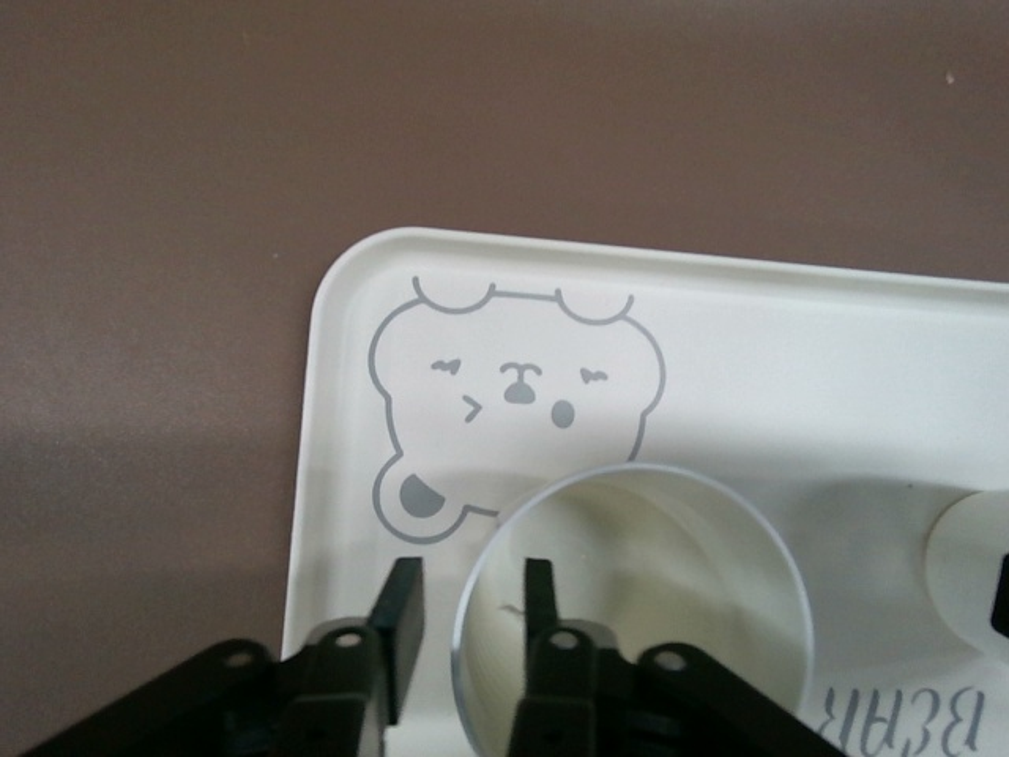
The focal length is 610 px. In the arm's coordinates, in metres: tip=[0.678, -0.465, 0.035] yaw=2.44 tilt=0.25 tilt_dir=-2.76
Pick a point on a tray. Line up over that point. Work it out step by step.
Tray: at (341, 412)
Going straight down, the gripper lands at: (471, 616)
Offset right in the image: about -0.040 m
Offset up in the image: about 0.059 m
Image right, in the arm's axes = (cos(yaw), sin(yaw)) = (cos(2.44), sin(2.44)) = (-0.764, 0.645)
Image up, in the arm's axes = (-sin(yaw), cos(yaw)) = (-0.645, -0.764)
Move = offset right * image right + offset up * image up = -0.040 * (-0.764, 0.645) + 0.059 * (-0.645, -0.764) = (-0.007, -0.071) m
Target = tip + move = (0.678, -0.465) + (-0.007, -0.071) = (0.671, -0.536) m
Length of the move = sqrt((-0.007)^2 + (-0.071)^2) = 0.071 m
Lined up before the move (within 0.02 m)? 0.071 >= 0.02, so no
